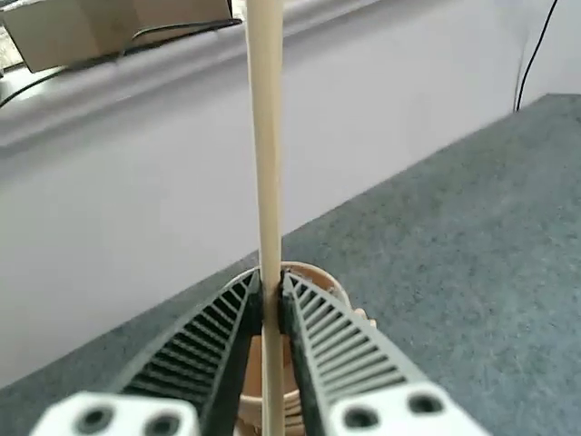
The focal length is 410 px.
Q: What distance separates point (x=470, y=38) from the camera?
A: 55.5 centimetres
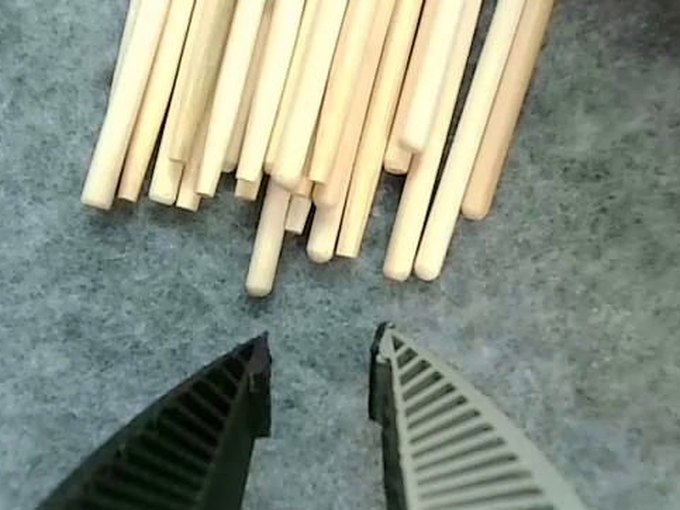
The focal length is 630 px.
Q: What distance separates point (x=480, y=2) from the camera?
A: 13.0 centimetres
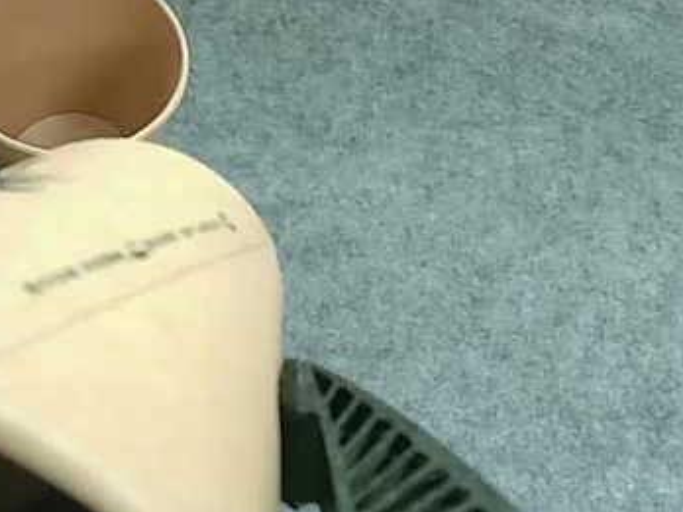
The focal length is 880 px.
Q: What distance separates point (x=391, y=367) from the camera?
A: 35.5 centimetres
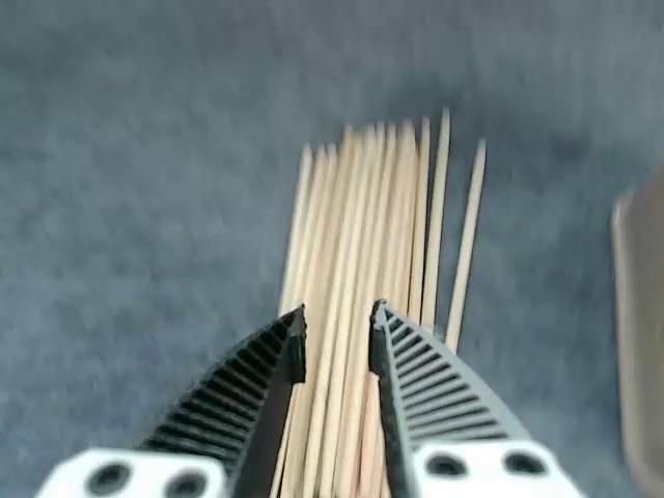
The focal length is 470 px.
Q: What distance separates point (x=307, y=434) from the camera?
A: 19.9 centimetres
